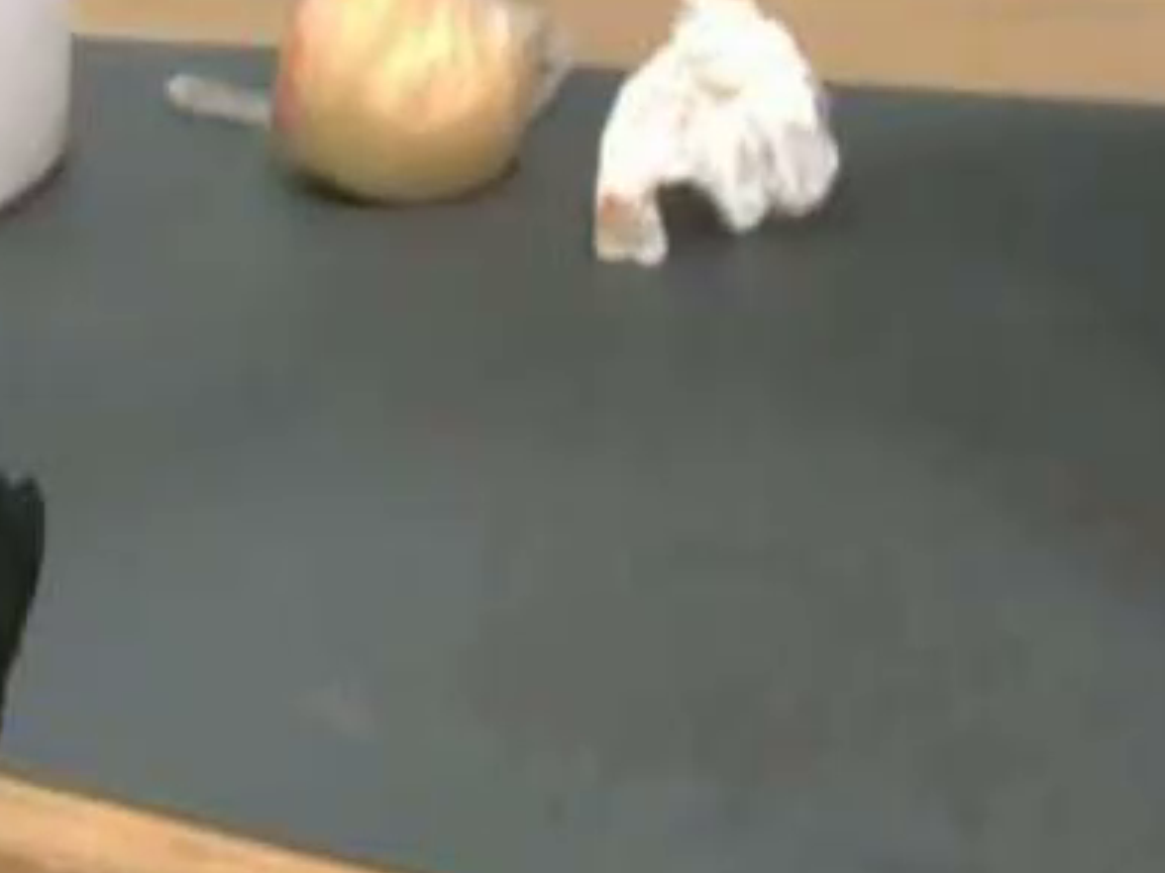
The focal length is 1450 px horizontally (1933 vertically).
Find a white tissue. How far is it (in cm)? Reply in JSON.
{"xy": [720, 114], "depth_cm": 43.2}
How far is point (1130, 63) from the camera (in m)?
0.56
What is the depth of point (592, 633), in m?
0.28
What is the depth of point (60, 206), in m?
0.46
